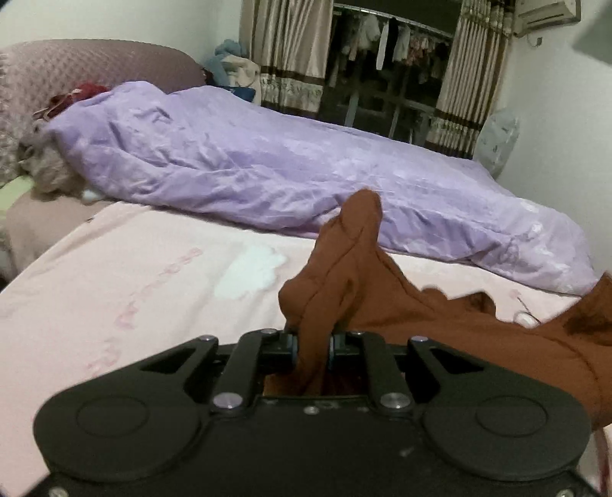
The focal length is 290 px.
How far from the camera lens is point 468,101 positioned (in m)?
2.032

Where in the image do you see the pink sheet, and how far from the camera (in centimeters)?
[134,275], 37.7 centimeters

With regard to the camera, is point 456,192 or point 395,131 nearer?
point 456,192

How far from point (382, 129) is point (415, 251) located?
332.2cm

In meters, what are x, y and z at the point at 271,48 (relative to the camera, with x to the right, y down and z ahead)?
(-0.355, -1.651, 1.917)

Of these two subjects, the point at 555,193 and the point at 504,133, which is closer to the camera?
the point at 555,193

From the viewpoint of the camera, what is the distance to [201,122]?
0.929 meters

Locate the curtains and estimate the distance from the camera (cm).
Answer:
(285,50), 192.7 cm

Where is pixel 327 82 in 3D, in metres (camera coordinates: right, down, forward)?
(0.158, -1.931, 2.922)

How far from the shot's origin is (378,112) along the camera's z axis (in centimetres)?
326.4

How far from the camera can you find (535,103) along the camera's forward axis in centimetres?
156.8

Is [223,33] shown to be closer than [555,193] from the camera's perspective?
No

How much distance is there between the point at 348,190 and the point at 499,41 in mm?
2657

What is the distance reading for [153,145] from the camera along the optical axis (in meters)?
0.647

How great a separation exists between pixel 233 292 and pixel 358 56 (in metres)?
3.030

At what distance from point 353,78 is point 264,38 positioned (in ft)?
4.276

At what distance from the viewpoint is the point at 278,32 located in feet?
6.124

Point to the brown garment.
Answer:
[440,317]

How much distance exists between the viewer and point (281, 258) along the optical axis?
0.489 m

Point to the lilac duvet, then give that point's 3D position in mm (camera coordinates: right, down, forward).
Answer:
[268,161], at (-122, -232, 726)

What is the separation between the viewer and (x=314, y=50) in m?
1.957
